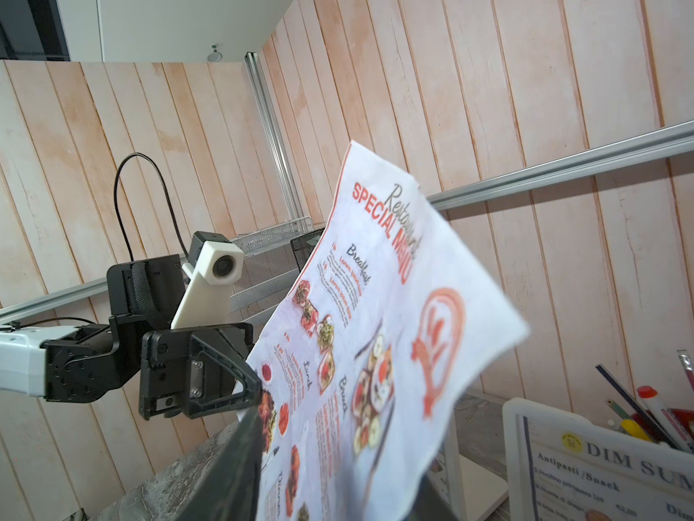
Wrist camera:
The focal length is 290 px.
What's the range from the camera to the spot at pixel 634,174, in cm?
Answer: From the lens, the spot at pixel 634,174 is about 41.9 centimetres away.
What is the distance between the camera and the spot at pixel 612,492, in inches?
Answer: Relative to the camera, the spot at pixel 612,492 sits at a depth of 8.9 inches.
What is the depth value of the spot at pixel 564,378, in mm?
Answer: Measured from the camera, the spot at pixel 564,378 is 534 millimetres away.
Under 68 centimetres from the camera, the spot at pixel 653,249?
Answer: Yes
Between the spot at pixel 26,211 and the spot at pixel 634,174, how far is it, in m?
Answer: The segment joining the spot at pixel 634,174 and the spot at pixel 26,211 has a length of 1.070 metres.
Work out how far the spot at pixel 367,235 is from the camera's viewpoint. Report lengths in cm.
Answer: The camera is separated from the spot at pixel 367,235 by 11.9 centimetres.
